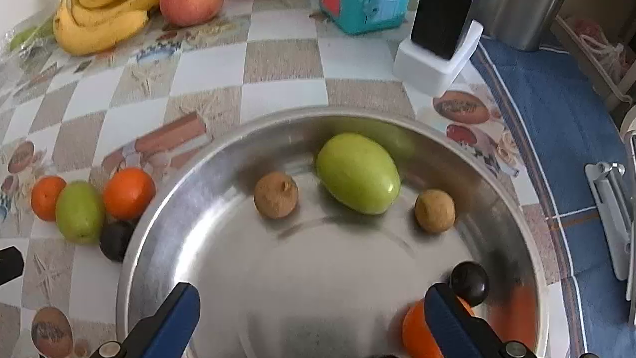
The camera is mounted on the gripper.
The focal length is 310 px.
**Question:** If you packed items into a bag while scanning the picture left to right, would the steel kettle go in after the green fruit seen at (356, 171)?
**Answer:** yes

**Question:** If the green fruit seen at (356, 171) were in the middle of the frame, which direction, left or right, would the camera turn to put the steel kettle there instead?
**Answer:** right

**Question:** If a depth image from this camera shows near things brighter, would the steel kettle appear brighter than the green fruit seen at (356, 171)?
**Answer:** no

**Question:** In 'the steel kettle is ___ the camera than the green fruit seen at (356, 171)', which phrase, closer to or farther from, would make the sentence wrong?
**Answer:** closer to

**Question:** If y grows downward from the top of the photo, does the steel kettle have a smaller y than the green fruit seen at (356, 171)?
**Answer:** yes

